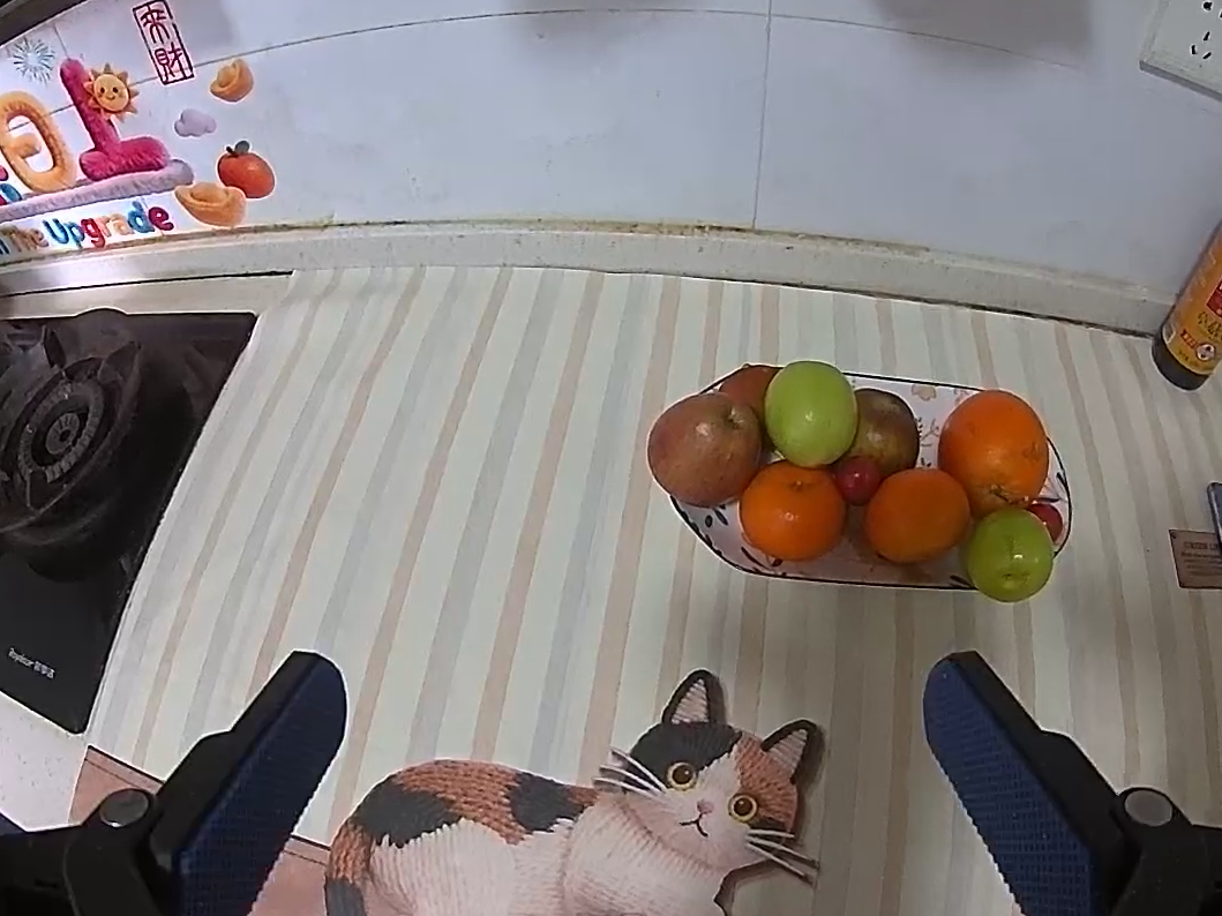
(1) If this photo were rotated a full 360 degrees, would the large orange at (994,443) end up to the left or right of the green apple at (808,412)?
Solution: right
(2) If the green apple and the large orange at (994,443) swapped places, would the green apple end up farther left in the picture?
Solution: no
